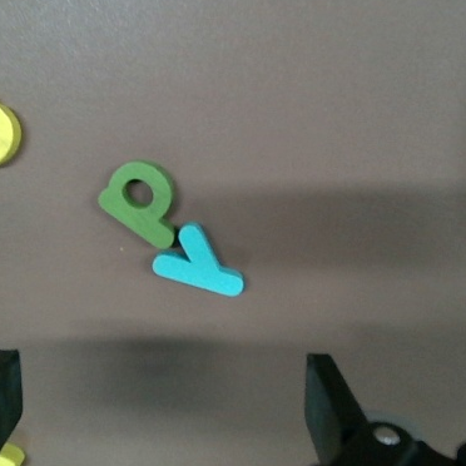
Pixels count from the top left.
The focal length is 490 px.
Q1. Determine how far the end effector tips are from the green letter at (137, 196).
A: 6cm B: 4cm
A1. A

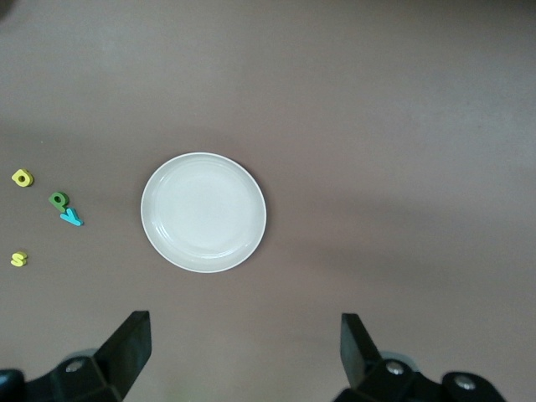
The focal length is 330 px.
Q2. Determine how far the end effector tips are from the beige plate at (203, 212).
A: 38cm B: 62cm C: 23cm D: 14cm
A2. A

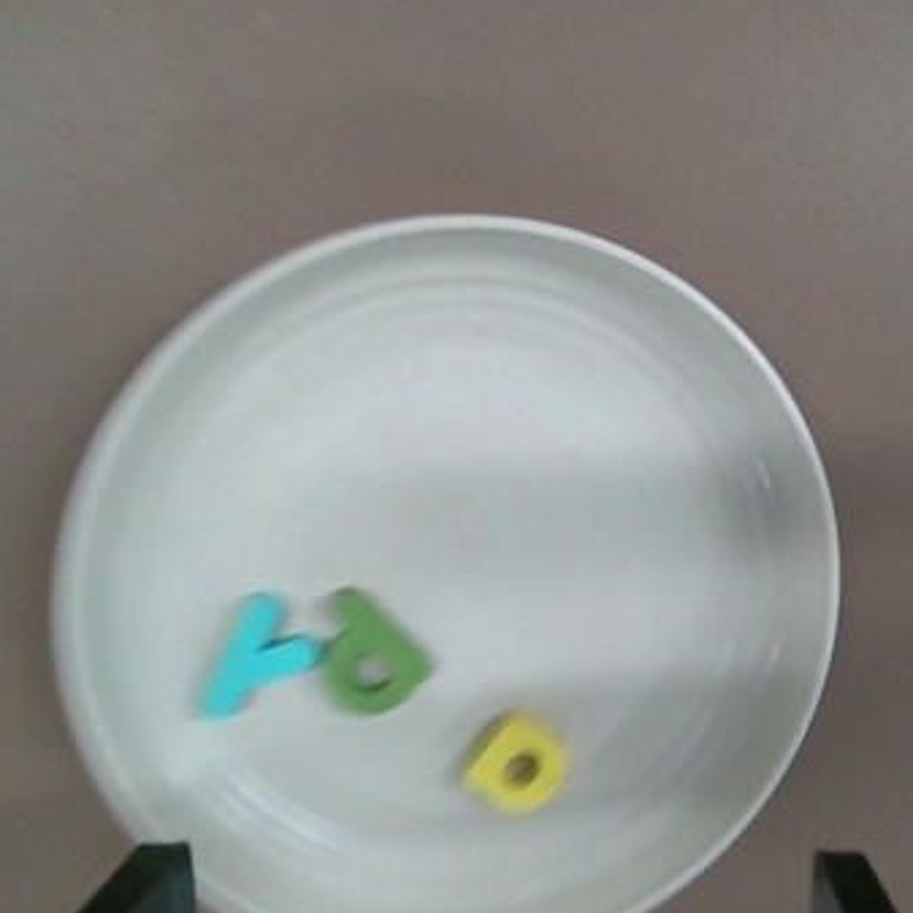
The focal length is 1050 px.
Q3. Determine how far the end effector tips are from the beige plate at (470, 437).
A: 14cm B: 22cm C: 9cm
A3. A

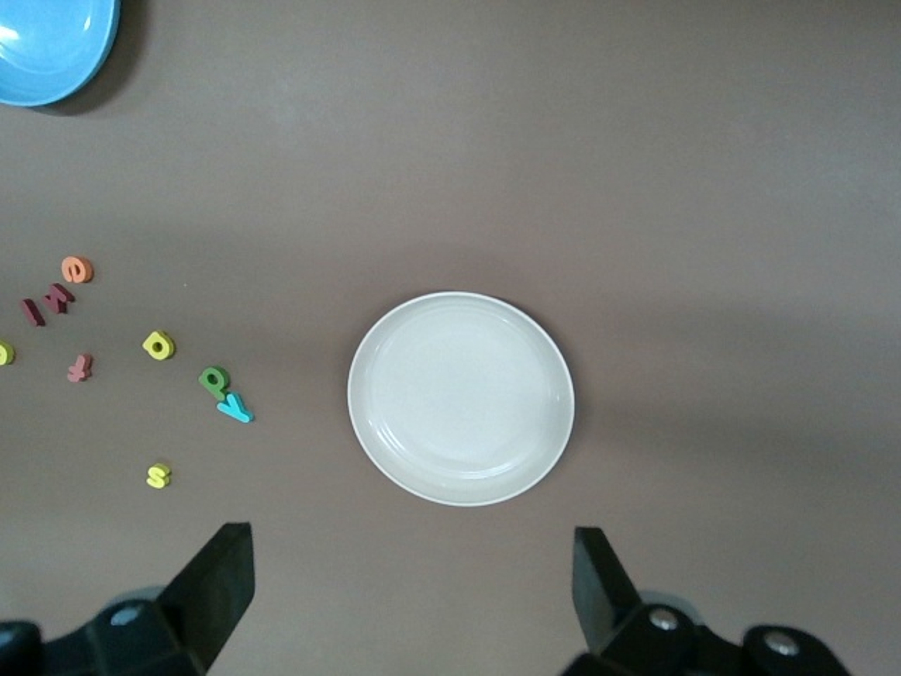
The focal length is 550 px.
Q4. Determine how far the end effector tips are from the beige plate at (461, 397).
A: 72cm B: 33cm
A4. B

